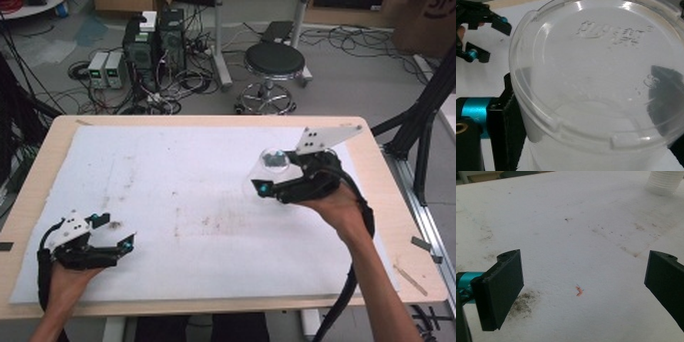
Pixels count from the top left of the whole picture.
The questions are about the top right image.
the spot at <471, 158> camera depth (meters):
0.057
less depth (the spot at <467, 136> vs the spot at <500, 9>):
spot at <467, 136>
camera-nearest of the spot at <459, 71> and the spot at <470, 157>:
spot at <470, 157>
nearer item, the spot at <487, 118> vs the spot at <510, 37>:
spot at <487, 118>
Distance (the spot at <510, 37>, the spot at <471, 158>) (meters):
0.454
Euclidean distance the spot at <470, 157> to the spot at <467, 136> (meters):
0.009
